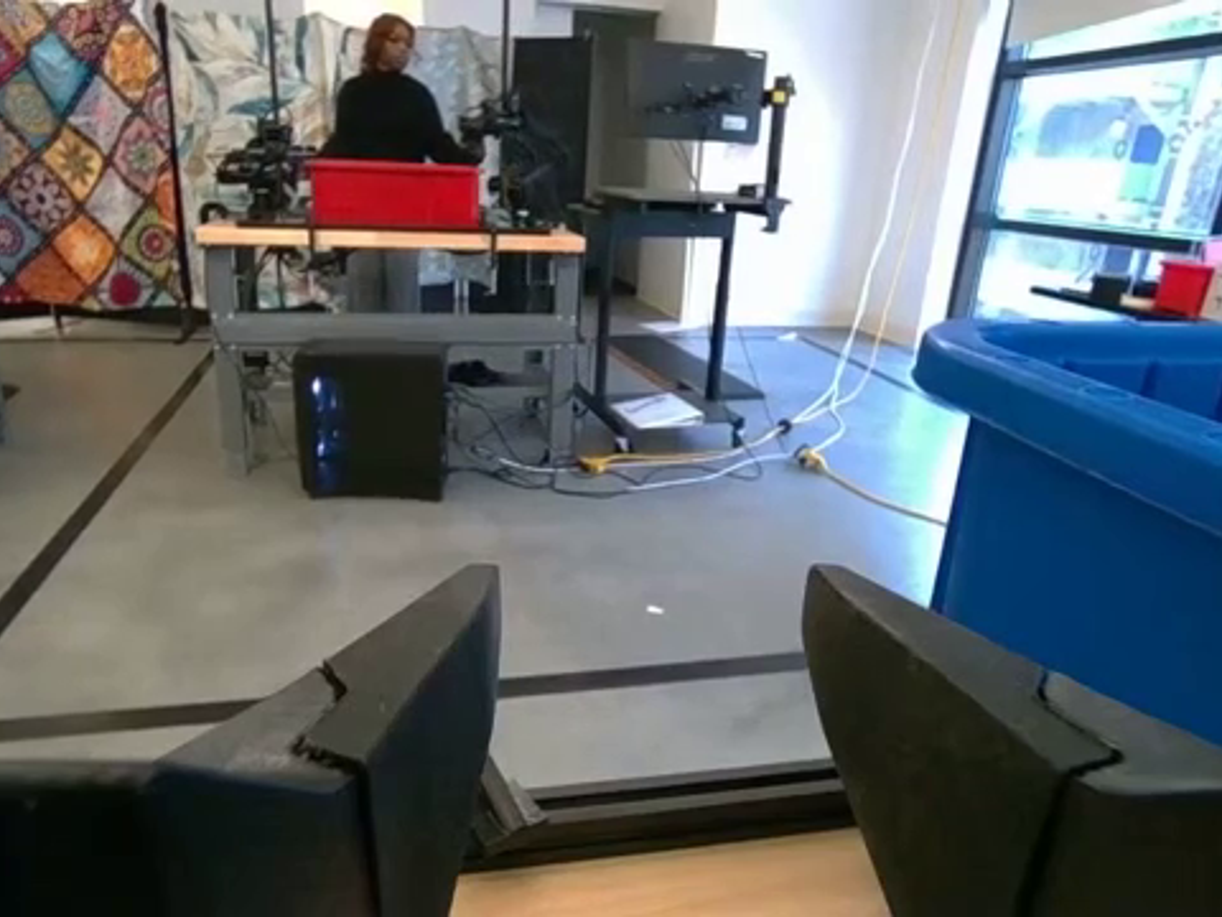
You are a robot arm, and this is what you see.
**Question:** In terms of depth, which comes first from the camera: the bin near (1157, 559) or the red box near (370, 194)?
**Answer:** bin

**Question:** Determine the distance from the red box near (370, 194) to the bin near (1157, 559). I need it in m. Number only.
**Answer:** 2.70

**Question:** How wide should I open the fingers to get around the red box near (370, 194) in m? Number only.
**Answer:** 0.20

